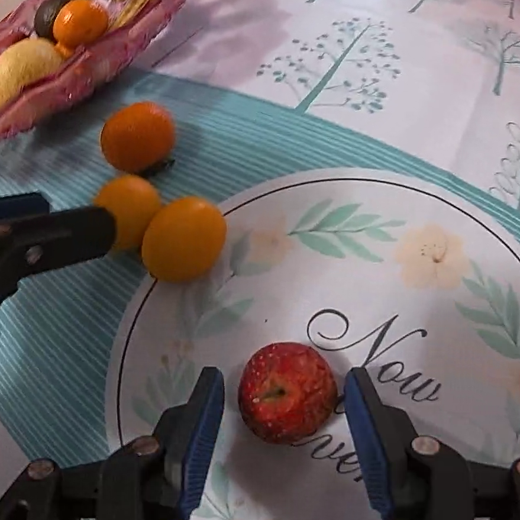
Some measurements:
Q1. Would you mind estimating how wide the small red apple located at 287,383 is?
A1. Roughly 3 centimetres

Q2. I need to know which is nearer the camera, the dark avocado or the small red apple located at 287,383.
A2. The small red apple

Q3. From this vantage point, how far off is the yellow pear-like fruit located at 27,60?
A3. Roughly 14 centimetres

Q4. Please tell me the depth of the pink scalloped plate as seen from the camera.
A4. Roughly 15 centimetres

